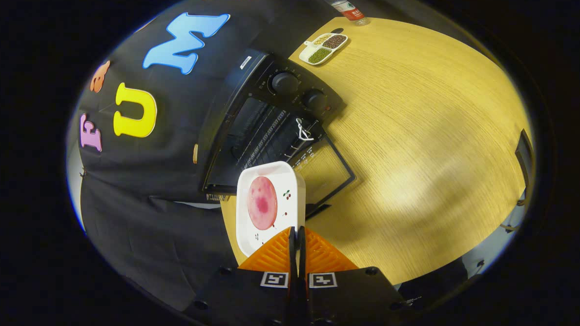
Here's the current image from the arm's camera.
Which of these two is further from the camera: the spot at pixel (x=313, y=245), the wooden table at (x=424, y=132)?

The more distant is the wooden table at (x=424, y=132).

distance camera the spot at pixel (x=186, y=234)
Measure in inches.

The depth is 23.3 inches.

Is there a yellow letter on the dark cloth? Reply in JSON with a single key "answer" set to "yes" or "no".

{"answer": "yes"}

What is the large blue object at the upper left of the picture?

a letter M

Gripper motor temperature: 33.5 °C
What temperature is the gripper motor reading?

33.5 °C

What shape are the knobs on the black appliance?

round

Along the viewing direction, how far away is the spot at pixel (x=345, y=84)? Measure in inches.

Maybe 11.3 inches.

